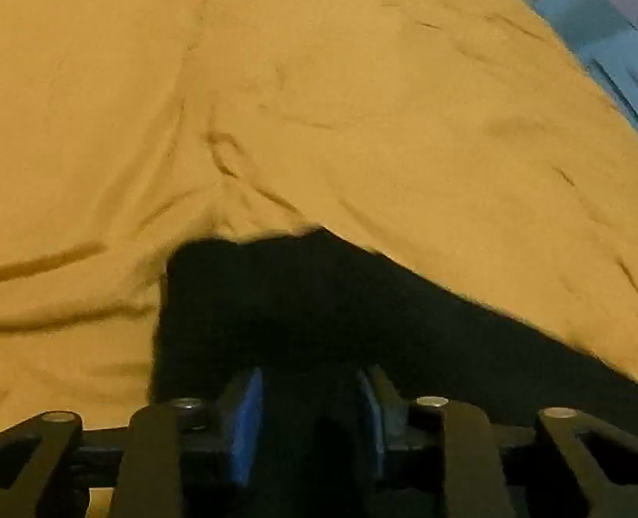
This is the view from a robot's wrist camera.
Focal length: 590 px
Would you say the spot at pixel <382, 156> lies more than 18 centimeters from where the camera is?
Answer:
Yes
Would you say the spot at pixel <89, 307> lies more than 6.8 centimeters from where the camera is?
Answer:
Yes
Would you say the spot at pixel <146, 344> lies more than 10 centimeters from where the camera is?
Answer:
Yes
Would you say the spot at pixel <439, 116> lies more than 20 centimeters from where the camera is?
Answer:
Yes
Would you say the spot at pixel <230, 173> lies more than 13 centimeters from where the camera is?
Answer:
Yes
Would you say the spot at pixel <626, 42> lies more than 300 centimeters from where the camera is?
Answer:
No
